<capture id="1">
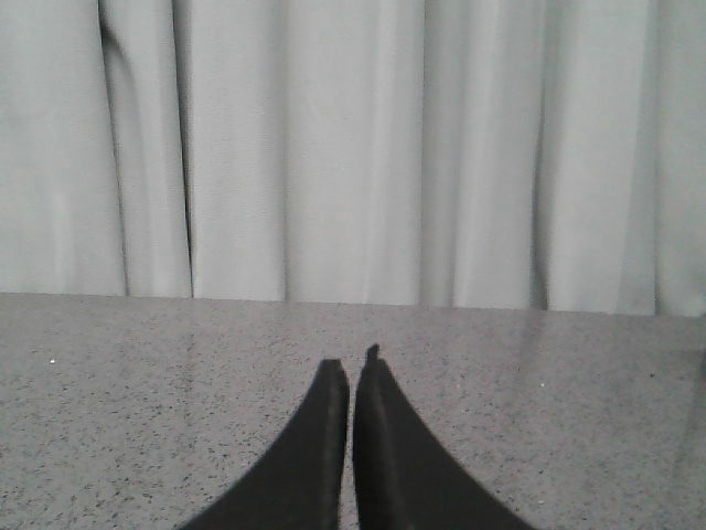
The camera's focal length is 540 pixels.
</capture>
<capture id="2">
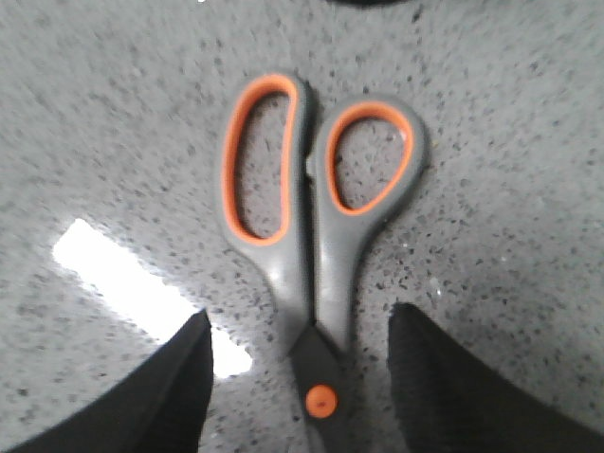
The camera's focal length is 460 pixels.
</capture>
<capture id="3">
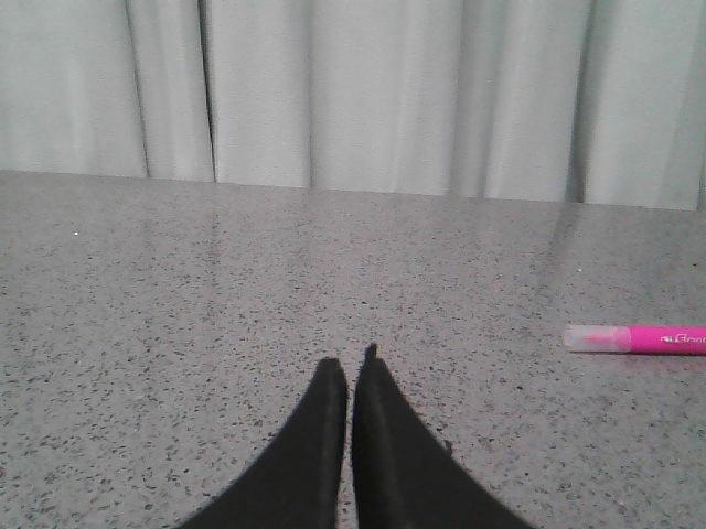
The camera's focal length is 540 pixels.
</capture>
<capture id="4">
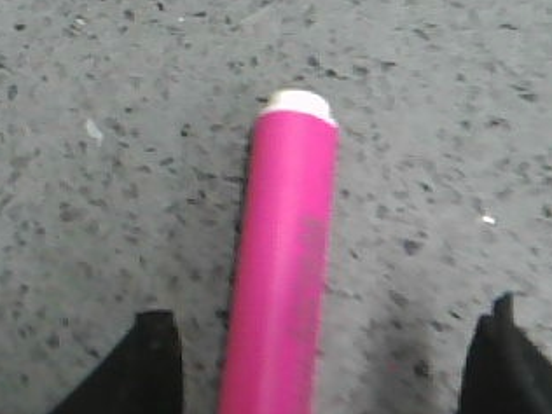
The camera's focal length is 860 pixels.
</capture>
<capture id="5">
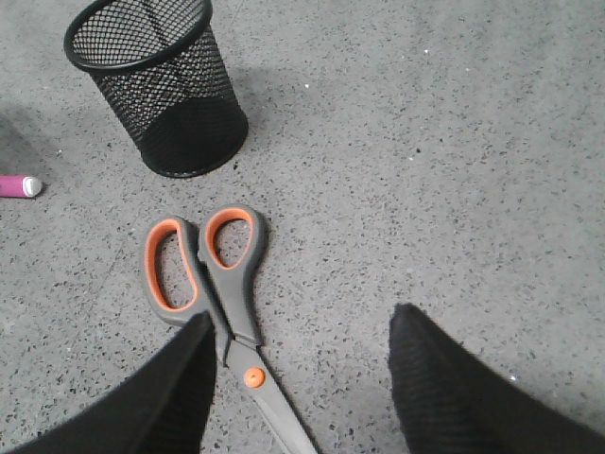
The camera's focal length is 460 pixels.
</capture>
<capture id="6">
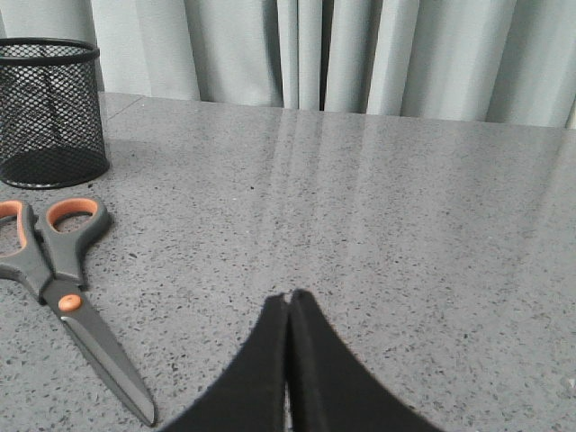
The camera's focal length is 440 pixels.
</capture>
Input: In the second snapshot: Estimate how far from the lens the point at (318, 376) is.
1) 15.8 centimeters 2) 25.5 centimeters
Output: 1)
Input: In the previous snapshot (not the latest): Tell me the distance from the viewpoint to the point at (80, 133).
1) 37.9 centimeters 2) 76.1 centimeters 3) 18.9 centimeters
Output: 1)
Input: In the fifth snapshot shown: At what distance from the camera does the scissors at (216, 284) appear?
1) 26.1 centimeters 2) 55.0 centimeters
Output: 1)
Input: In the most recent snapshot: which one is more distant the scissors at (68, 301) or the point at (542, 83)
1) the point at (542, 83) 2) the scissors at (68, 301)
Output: 1)
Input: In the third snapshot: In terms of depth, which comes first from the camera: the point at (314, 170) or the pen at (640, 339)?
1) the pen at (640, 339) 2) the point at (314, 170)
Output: 1)
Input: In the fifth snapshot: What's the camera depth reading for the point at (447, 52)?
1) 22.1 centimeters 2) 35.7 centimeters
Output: 2)
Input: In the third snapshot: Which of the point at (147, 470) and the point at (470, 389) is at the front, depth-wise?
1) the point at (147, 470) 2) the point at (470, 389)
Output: 1)
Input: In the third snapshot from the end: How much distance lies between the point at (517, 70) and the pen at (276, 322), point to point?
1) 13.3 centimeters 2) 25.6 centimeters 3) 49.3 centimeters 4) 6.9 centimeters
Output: 4)
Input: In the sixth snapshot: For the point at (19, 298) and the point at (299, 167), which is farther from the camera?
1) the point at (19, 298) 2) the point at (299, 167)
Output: 2)
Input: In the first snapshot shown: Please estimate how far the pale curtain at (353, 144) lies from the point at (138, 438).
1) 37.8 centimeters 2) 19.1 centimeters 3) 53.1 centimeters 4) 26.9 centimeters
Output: 1)
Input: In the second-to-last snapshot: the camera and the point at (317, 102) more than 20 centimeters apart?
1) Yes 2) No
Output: 1)
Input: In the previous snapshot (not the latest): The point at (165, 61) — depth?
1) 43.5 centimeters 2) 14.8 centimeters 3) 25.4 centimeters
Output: 3)
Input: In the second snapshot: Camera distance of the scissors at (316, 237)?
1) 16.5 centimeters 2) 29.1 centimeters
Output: 1)
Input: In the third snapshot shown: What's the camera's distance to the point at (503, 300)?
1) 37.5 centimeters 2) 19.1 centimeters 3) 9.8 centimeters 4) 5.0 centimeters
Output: 1)
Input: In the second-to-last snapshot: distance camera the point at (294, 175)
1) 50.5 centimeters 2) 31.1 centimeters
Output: 2)
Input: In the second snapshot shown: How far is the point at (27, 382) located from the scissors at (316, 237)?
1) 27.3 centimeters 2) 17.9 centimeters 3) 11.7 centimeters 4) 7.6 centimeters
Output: 3)
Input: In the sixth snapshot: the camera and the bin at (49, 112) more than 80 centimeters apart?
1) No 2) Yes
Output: 1)
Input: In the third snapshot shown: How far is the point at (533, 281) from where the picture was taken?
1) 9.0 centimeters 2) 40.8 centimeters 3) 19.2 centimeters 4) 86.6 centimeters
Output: 2)
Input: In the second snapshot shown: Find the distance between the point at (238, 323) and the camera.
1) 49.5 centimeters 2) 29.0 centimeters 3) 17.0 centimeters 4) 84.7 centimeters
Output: 3)
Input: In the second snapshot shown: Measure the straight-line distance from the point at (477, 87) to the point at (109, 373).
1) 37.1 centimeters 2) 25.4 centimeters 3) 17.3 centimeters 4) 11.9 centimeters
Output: 3)
